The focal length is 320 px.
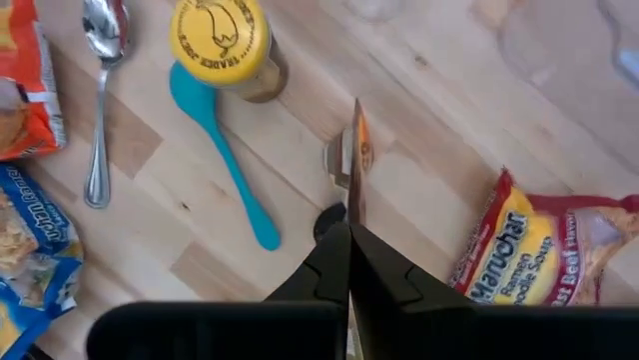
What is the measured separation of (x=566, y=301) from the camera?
0.789ft

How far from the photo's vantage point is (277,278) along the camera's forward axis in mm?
290

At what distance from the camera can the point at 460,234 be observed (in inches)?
11.14

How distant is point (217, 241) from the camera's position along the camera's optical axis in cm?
28.6

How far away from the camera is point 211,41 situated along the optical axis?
0.518 ft

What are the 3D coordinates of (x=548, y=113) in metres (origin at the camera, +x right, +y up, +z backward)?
(0.191, 0.057, -0.268)

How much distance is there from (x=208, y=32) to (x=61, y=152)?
0.210 m

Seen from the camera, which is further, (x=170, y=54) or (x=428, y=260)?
(x=428, y=260)

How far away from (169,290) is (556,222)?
322 millimetres

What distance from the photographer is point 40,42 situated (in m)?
0.241

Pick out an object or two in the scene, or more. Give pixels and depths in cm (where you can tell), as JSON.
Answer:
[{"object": "yellow-lidded jar", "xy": [222, 42], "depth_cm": 15.8}, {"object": "thin upright packet", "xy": [356, 164]}]

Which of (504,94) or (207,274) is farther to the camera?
(207,274)

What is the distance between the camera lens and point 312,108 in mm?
269

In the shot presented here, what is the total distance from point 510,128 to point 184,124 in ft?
0.900

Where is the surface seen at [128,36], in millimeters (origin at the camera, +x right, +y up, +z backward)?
(-154, 117, -258)

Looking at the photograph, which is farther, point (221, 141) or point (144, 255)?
point (144, 255)

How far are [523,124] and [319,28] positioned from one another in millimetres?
188

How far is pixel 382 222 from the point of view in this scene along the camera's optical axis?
282 mm
